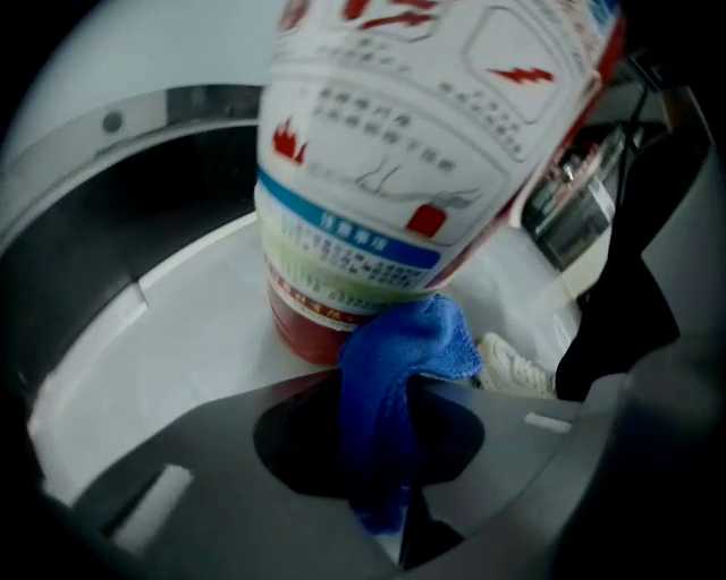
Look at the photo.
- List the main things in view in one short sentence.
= There is a red cylinder with a printed label, a blue cloth, a light-coloured shoe, a person's dark-clothed leg and part of the gripper.
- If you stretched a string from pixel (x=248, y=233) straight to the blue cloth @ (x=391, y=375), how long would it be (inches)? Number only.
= 13.4
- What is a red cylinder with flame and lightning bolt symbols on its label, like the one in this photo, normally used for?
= Putting out fires
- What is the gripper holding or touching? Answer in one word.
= Cloth
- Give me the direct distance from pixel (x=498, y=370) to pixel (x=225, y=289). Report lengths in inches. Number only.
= 16.9
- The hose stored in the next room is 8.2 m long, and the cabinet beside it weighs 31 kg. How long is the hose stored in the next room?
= 8.2 m
